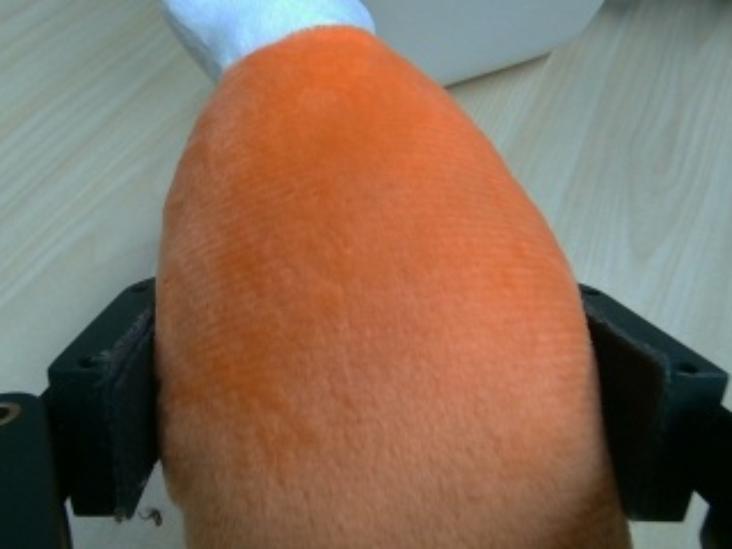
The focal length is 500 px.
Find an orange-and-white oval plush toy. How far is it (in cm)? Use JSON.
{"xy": [378, 401], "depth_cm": 6.0}
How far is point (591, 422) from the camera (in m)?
0.07
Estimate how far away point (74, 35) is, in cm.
22.9
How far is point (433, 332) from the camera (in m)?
0.06
